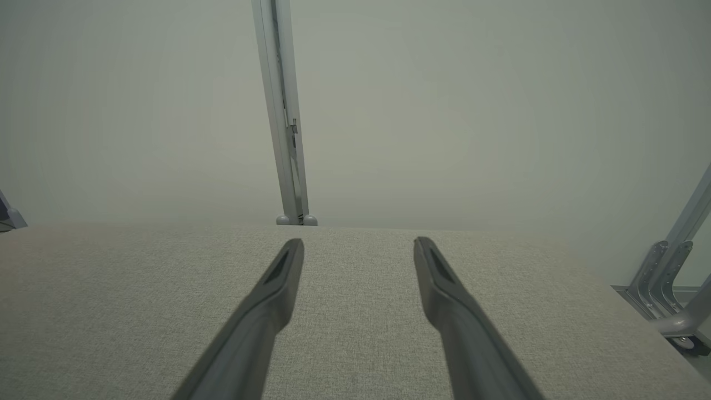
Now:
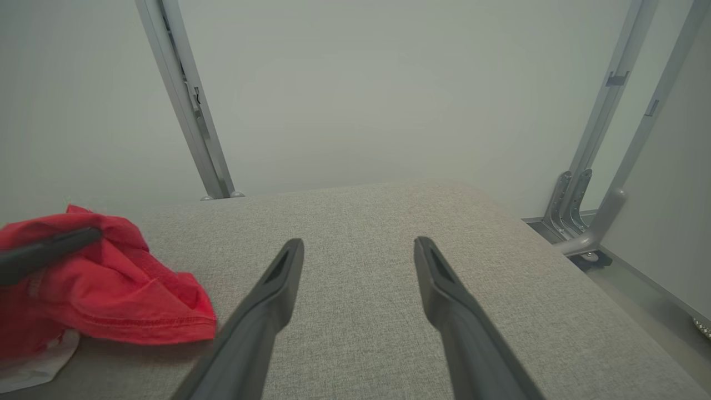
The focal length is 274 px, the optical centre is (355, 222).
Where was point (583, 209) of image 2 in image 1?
[677, 284]
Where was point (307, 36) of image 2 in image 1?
[404, 80]
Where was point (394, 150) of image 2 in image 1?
[471, 195]
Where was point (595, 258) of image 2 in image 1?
[690, 344]
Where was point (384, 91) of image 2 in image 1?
[470, 137]
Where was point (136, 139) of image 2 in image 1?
[233, 156]
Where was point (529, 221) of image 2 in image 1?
[612, 288]
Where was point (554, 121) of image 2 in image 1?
[655, 185]
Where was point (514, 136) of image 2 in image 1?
[606, 196]
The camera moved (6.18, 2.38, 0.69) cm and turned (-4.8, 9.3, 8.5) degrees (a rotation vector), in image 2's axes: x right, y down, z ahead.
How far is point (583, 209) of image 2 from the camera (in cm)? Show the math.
Match in image 1: (677, 284)
Lens distortion: too large to triangulate
Depth: about 86.6 cm
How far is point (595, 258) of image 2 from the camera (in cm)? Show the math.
Match in image 1: (690, 344)
Lens distortion: too large to triangulate
Depth: about 73.5 cm
